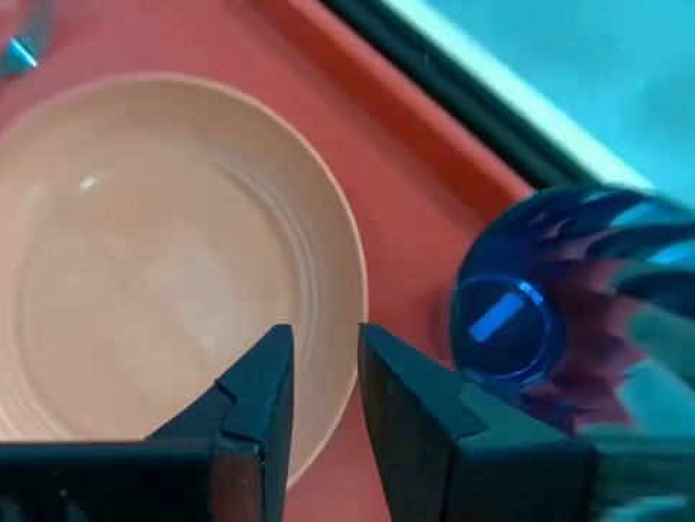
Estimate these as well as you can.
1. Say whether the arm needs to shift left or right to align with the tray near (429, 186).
Going by the photo, right.
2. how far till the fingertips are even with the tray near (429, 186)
Something like 0.171 metres.
